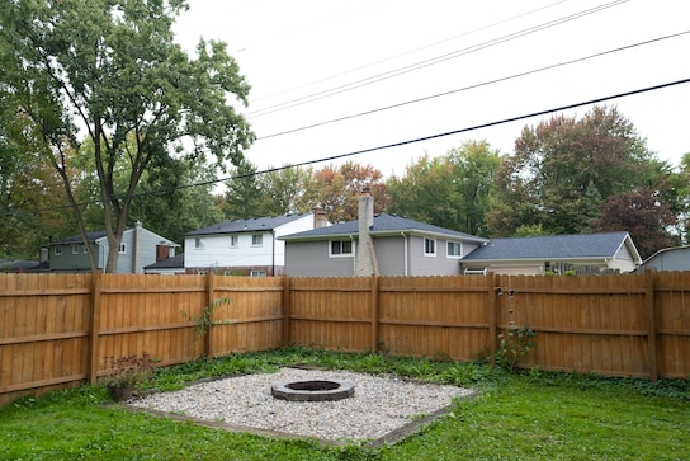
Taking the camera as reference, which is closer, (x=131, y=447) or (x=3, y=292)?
(x=131, y=447)

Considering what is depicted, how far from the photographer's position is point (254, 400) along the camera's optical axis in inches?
284

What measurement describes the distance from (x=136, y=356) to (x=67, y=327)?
1.14 meters

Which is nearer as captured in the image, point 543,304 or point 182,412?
point 182,412

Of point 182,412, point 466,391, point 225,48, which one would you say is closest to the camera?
point 182,412

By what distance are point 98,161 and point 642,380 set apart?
21.6 metres

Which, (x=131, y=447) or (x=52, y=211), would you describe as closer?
(x=131, y=447)

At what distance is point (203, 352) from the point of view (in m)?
9.88

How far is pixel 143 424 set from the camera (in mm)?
5564

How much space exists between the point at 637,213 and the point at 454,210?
14.2m

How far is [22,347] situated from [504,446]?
244 inches

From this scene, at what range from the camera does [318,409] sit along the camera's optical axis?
6.73m

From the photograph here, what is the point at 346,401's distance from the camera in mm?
7179

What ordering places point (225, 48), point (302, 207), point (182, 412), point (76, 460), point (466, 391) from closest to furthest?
point (76, 460) < point (182, 412) < point (466, 391) < point (225, 48) < point (302, 207)

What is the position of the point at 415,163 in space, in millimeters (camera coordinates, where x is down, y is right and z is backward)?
(-5954, 6226, -45349)

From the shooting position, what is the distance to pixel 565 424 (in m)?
5.64

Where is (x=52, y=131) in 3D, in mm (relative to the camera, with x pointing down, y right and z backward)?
(-4397, -12992, -22481)

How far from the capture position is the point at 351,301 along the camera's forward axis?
36.7 feet

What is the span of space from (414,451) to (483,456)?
0.63m

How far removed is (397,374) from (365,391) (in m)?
1.53

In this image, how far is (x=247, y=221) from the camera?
33.2 meters

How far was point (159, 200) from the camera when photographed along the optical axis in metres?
26.8

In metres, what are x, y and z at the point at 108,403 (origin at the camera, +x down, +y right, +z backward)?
(2.31, -3.17, -6.77)
